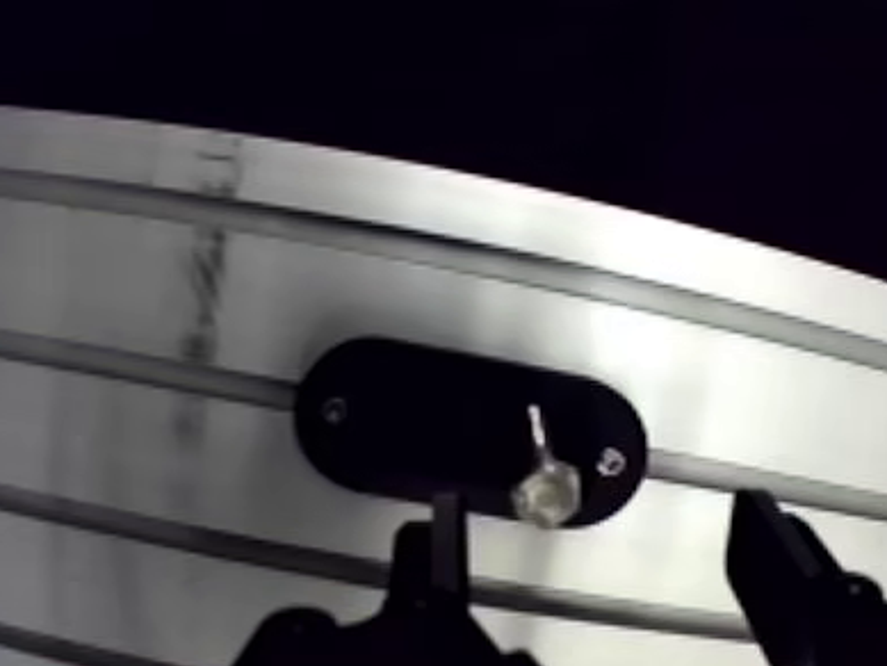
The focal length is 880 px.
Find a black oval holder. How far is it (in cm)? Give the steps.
Position in the image: (409, 409)
Edges: (295, 401), (647, 464)
Span in the image = √((647 − 295)² + (464 − 401)²) = 358 px
True span ≈ 10.4 cm
Distance from the camera = focal length × true span ÷ span in the image = 880 × 10.4 ÷ 358 = 25.6 cm
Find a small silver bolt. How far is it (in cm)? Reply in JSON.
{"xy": [612, 461], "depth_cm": 25.3}
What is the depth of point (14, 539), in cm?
26.1
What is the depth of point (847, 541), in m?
0.276
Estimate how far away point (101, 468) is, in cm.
25.8
